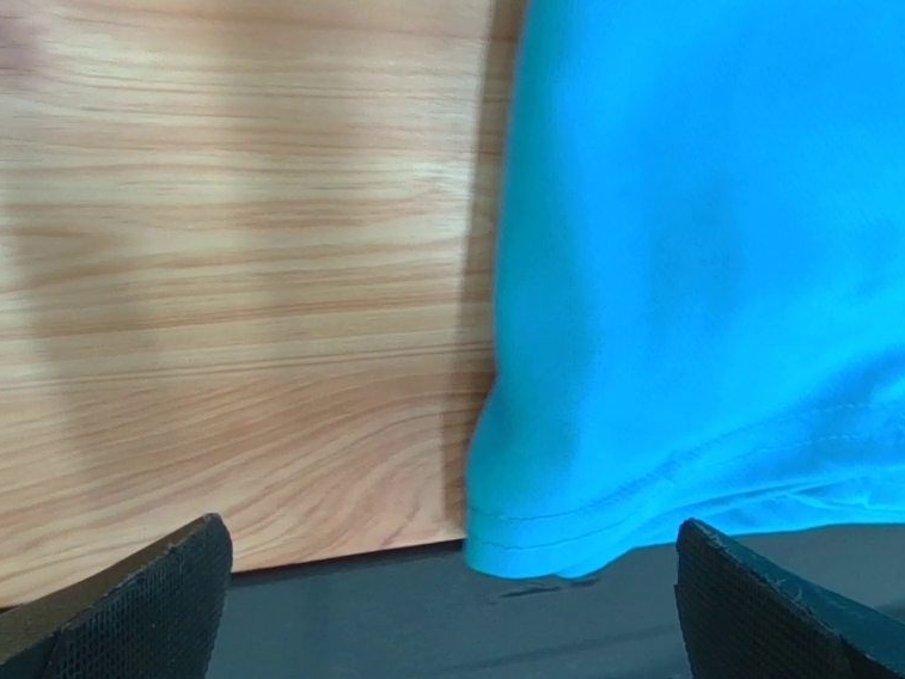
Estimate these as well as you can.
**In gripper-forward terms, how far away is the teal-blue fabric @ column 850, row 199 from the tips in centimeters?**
7.7

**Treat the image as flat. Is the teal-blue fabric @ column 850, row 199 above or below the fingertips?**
above

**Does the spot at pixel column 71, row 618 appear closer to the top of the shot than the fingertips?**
no

